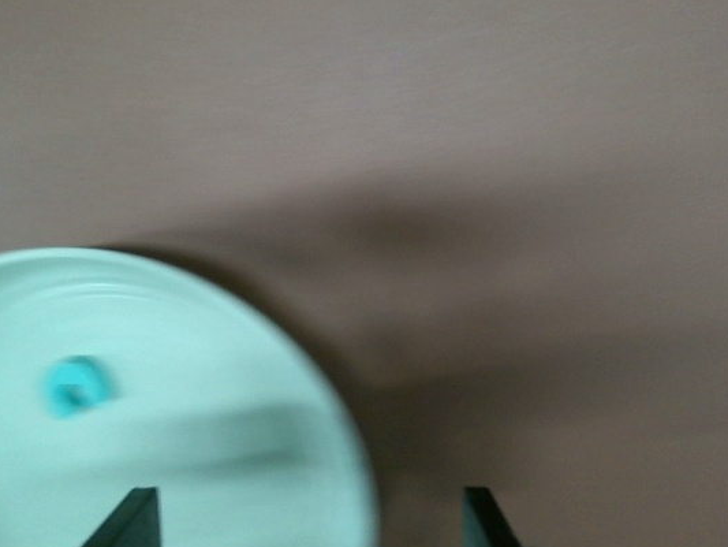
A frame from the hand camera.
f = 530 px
Please report how much more distance separates the camera from the point at (51,494) than from the point at (578,49).
About 3.1 cm.
What's the depth of the point at (588,368) in this frame?
About 19.4 cm.
Estimate, in the real 3D scene, the distance from the point at (721,224) to the point at (702,177).
About 1.8 cm.
From where this photo was taken, how far away is the point at (693,222)?
About 18.3 cm.
What's the camera depth reading for the point at (702,177)?
About 18.0 cm.
Is the point at (721,224) at less than 10 cm from the camera?
No.
How far is the point at (172,100) from me, looking through this camera?
About 18.1 cm.
